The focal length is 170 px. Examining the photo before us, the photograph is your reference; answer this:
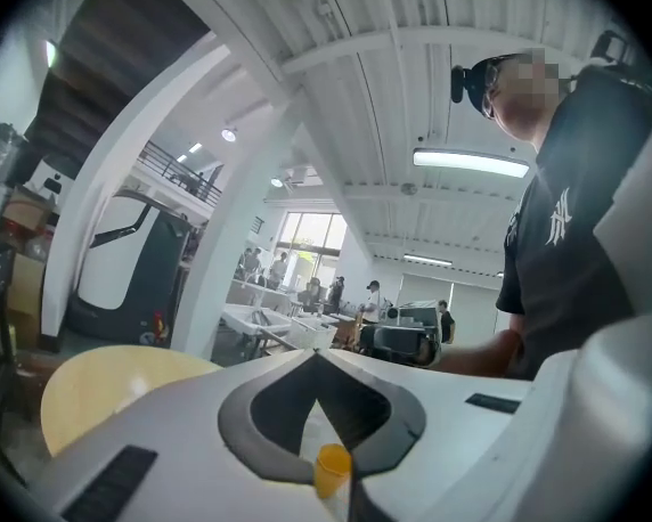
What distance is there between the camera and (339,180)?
2258 mm

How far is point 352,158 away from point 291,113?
3.293 feet

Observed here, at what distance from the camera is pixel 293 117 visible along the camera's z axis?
119.5cm

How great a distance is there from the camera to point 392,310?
25.9 centimetres

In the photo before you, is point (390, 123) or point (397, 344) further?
point (390, 123)

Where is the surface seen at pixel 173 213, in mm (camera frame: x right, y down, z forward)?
(-1029, -325, 907)

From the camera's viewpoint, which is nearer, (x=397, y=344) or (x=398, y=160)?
(x=397, y=344)

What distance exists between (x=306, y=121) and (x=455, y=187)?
1936 millimetres

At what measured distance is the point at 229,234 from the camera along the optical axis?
3.066 feet

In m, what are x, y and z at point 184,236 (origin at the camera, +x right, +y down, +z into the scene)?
(-1.008, -0.176, 1.001)

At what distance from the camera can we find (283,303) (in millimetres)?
2077

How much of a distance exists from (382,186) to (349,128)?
38.45 inches

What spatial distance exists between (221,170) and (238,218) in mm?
6645

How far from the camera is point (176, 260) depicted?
975mm

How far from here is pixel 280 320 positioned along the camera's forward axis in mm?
1416

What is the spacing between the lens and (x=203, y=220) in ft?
17.014

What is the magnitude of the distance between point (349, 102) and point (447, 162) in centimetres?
104.0

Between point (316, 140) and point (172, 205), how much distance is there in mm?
5674

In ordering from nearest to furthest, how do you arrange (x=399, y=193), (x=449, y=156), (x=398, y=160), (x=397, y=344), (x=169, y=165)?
1. (x=397, y=344)
2. (x=449, y=156)
3. (x=398, y=160)
4. (x=399, y=193)
5. (x=169, y=165)

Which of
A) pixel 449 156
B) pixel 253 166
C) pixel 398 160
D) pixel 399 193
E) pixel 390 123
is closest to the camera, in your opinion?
pixel 253 166

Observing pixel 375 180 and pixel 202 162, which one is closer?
pixel 375 180

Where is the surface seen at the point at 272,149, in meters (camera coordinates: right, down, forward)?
(-0.383, -0.822, 1.102)

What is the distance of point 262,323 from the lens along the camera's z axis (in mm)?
1332
